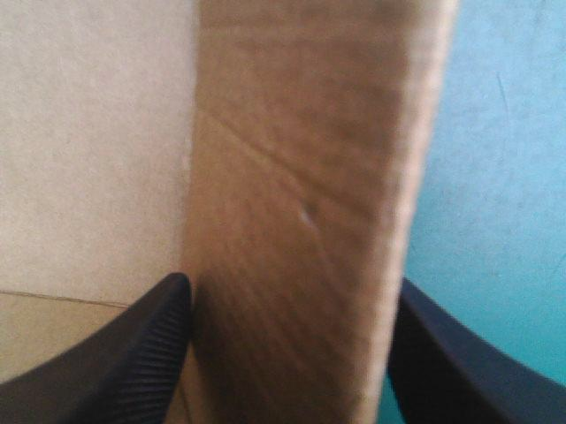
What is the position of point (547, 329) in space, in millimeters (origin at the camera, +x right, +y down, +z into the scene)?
(100, 52, 166)

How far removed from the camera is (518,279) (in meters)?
0.16

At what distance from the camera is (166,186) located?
159 millimetres

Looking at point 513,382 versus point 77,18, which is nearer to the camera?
point 513,382

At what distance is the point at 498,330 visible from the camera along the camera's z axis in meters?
0.17

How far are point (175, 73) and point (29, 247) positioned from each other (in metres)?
0.09

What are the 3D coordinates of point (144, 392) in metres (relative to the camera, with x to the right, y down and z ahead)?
(-0.027, 0.040, 0.088)

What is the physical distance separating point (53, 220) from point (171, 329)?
3.46 inches

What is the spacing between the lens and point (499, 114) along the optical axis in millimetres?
148

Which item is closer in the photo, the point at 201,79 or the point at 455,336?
the point at 455,336

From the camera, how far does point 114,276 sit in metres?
0.17

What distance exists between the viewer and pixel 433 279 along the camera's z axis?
0.16m

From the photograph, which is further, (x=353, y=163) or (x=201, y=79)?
(x=201, y=79)

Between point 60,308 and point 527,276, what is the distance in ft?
0.57

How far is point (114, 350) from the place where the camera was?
8.0cm

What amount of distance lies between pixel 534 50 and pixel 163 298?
136mm

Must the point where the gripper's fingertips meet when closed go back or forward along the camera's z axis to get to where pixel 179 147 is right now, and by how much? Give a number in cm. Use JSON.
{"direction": "forward", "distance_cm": 3.3}

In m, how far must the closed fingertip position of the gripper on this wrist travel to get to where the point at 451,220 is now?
0.07

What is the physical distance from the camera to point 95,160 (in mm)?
158

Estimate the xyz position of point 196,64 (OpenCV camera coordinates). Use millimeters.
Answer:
(-29, -42, 147)

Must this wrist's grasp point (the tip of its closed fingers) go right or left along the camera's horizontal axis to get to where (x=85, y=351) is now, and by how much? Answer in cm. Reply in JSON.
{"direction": "left", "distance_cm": 3.7}

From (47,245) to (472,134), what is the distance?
0.16 meters

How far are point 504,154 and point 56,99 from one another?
156 mm

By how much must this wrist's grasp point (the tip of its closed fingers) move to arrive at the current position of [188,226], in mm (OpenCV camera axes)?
(-34, -20, 31)

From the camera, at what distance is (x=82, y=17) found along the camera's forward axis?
146 mm
